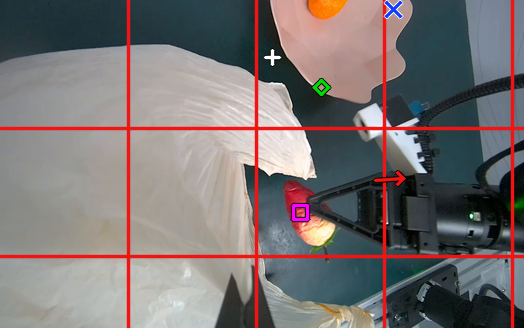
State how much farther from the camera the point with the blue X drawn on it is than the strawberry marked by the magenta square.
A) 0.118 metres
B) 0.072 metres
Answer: A
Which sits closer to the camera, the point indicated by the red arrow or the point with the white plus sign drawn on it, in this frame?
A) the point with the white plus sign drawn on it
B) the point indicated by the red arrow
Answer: B
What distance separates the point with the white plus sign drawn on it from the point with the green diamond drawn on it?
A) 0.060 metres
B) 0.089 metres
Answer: B
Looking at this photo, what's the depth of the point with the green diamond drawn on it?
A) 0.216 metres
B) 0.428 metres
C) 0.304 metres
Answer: C
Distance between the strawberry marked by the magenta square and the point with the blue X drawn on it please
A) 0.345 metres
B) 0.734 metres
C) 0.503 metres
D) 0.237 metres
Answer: A
